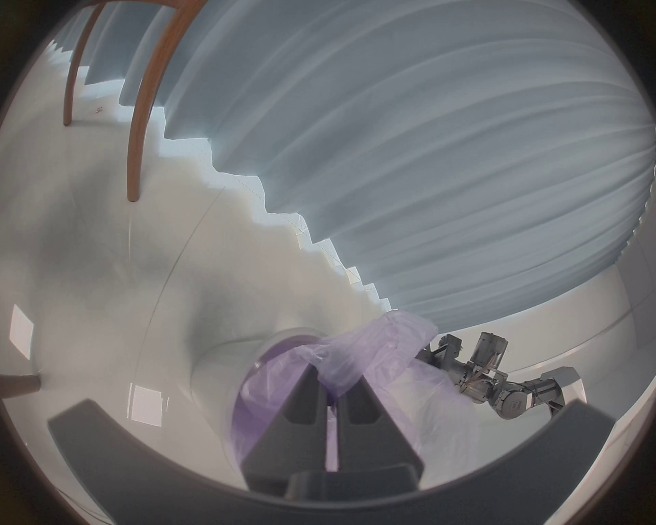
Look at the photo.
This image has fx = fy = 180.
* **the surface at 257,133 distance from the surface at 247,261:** 316 mm
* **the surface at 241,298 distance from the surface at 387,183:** 489 mm
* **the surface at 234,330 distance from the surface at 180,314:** 124 mm
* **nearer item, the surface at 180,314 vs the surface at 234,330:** the surface at 180,314
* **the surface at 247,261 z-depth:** 449 mm
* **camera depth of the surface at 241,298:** 401 mm
